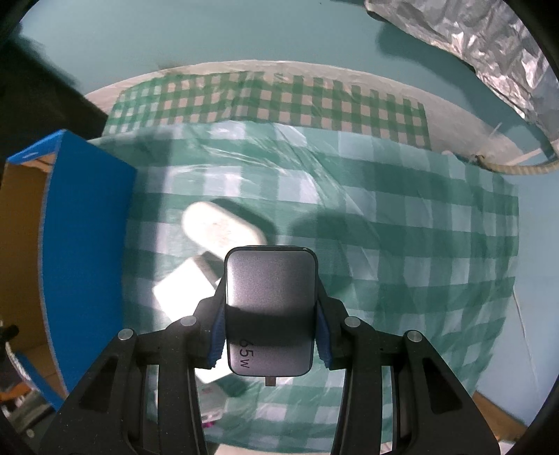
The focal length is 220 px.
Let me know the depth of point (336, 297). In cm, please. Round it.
18 cm
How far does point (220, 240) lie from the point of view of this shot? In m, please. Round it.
0.16 m
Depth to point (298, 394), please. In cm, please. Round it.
17 cm
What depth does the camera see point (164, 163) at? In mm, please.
202 mm
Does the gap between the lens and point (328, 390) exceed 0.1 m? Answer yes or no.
yes
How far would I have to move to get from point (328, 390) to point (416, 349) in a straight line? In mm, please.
172 mm
